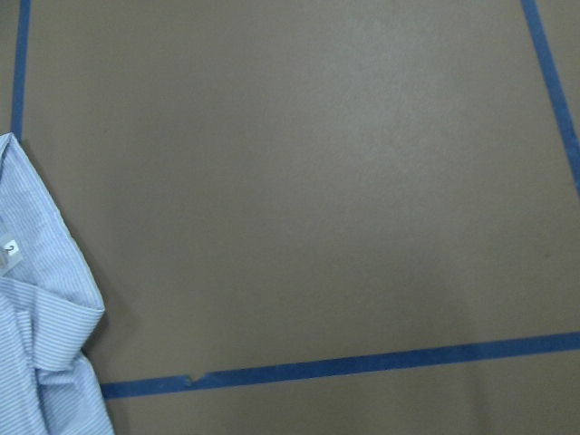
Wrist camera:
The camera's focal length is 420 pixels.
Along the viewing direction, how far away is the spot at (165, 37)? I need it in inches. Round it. 13in
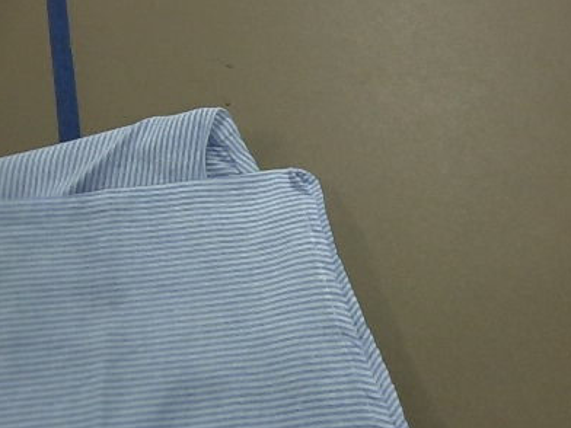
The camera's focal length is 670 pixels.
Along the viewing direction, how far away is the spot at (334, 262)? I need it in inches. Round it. 11in
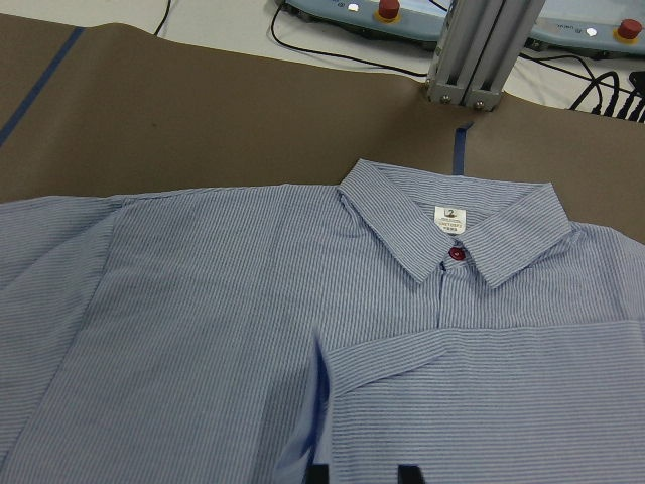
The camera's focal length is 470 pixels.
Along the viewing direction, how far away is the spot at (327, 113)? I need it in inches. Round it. 17in
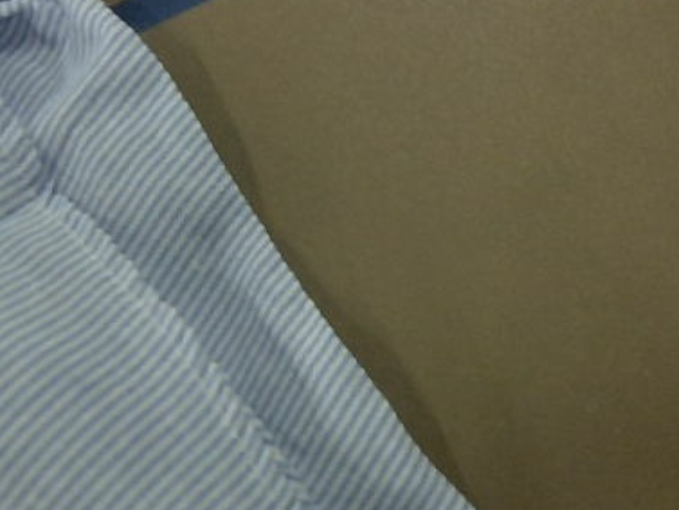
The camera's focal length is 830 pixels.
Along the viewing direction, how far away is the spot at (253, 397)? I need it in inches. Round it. 7in
